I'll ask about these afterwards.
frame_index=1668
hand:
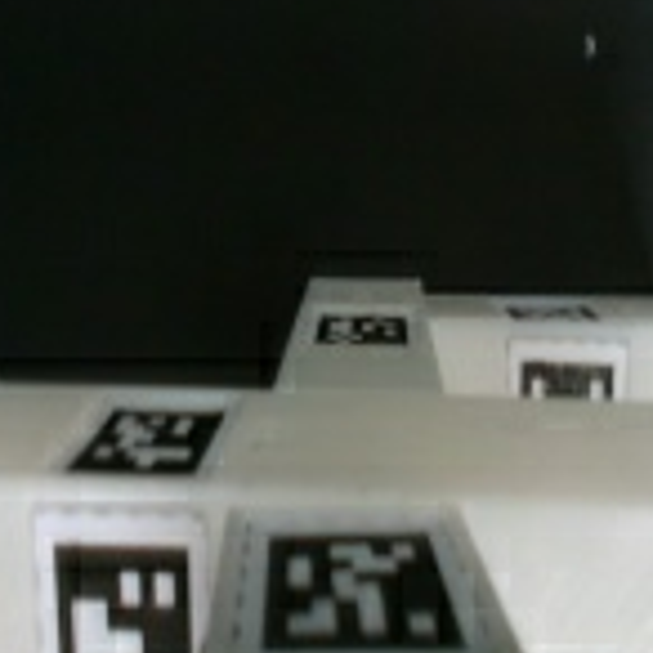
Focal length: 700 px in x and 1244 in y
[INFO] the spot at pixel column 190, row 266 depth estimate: 19.6 cm
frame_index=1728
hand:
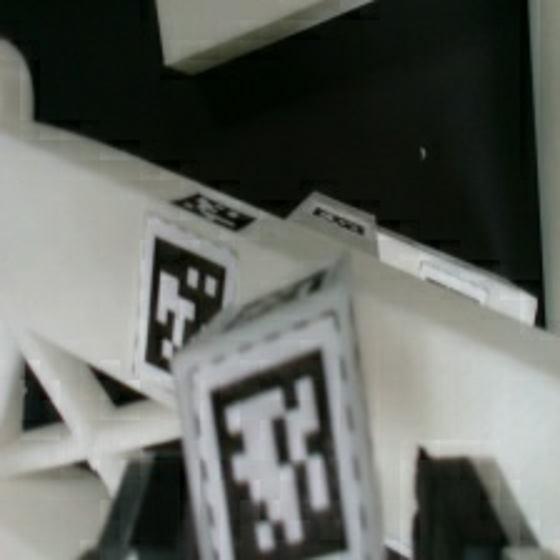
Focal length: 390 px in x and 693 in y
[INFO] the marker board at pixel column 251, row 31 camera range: 15.5 cm
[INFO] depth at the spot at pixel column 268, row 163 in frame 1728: 19.1 cm
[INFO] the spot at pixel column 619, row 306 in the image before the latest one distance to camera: 17.7 cm
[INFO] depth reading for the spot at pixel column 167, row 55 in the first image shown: 18.9 cm
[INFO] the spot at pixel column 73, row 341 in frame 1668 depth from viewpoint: 20.0 cm
